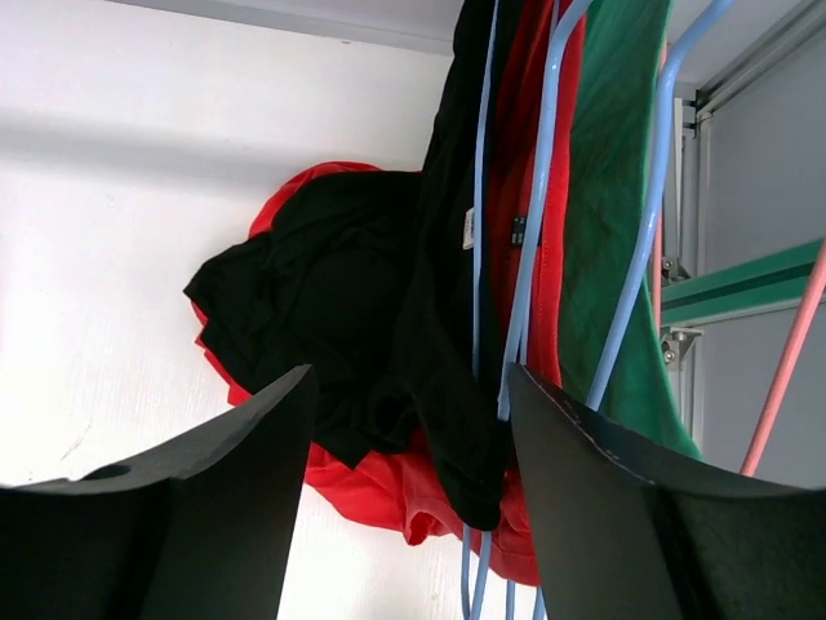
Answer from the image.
Q1. What is the depth gap between the gripper fingertips and the green garment at pixel (626, 31), along the approach direction only in cm?
A1. 21.6 centimetres.

Q2. distance camera the black garment at pixel (307, 293)
Answer in cm.
A2. 45.4 centimetres.

Q3. How far to the left or right of where the gripper is pointing is the black garment at pixel (307, 293) in cm?
A3. 9.5 centimetres left.

